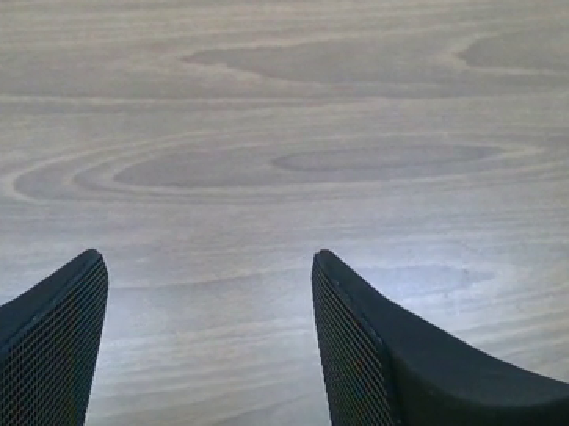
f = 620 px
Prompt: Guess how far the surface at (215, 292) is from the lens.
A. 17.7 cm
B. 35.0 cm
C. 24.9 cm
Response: B.

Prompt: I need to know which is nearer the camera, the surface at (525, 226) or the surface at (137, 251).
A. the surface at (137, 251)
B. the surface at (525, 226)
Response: A.

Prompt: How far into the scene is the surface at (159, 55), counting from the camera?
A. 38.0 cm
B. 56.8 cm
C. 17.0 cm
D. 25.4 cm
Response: A.

